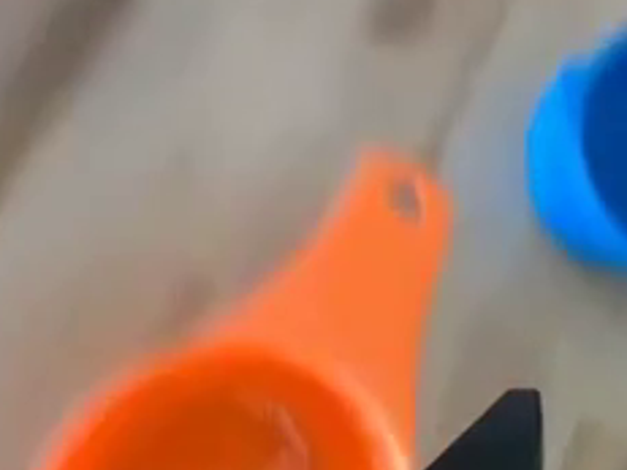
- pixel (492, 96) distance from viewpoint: 29.1 centimetres.
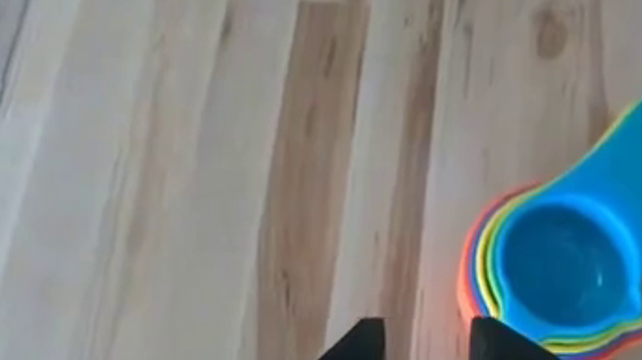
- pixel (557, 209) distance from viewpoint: 25.6 centimetres.
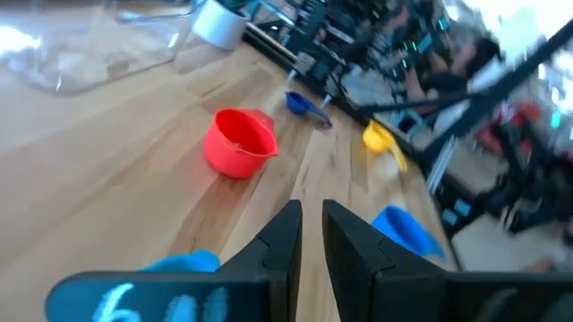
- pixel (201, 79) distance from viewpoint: 46.1 centimetres.
